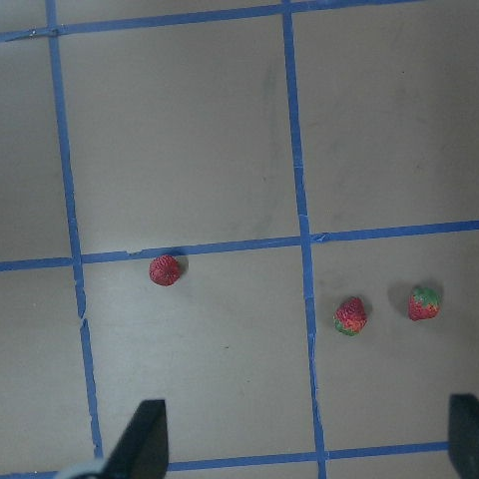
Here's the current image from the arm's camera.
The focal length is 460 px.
Question: How wide does the hand have to open to take the strawberry at (424, 301)?
Answer: Approximately 3.0 cm.

Question: How much distance separates the camera from the strawberry at (424, 301)?
Answer: Approximately 46.8 cm.

